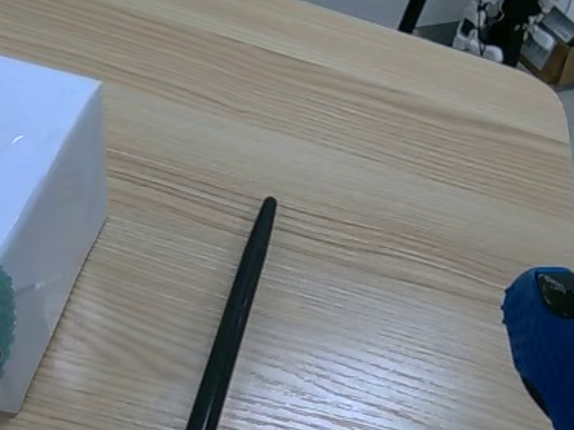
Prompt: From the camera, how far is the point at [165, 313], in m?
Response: 0.270 m

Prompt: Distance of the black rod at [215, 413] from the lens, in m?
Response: 0.236 m

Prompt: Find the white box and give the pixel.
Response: [13, 165]

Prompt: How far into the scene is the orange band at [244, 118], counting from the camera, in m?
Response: can't see any orange band

